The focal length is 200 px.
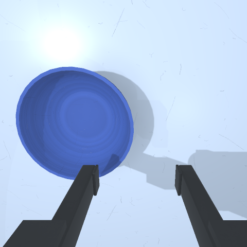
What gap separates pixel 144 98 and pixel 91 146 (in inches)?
3.11

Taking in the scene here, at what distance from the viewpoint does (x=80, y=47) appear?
0.20m

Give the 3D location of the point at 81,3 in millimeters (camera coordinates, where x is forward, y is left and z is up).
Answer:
(189, 40, 114)

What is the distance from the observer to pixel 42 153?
20.4 centimetres

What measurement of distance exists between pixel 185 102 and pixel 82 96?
0.11m

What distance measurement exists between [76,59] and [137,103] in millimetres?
77

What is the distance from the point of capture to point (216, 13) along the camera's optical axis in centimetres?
17.8

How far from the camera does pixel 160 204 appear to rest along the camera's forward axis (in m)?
0.24

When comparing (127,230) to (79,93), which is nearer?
(79,93)

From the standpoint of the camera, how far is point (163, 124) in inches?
8.42

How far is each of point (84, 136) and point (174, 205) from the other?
14.1 cm

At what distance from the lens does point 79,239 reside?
0.27m

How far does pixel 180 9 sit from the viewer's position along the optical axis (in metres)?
0.18

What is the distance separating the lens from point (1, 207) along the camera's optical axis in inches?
10.59

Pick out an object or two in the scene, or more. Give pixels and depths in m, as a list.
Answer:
- bowl [74,122]: 0.220 m

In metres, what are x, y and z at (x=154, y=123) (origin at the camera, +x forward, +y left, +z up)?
(0.214, -0.035, 0.000)
